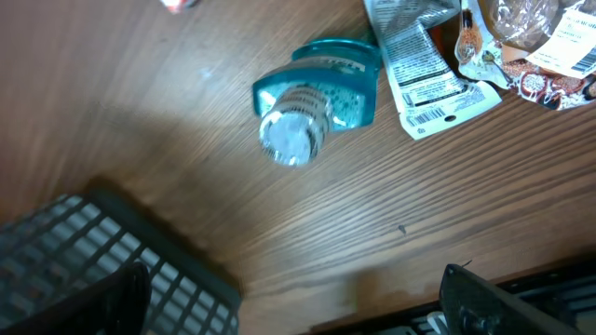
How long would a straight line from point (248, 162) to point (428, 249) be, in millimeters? About 248 mm, straight-line.
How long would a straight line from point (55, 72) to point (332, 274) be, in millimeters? About 459 mm, straight-line.
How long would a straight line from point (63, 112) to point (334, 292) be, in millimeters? About 466 mm, straight-line.
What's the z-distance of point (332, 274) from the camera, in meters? I'd say 0.438 m.
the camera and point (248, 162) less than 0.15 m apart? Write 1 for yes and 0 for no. 0
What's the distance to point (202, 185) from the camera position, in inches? Approximately 16.3 in.
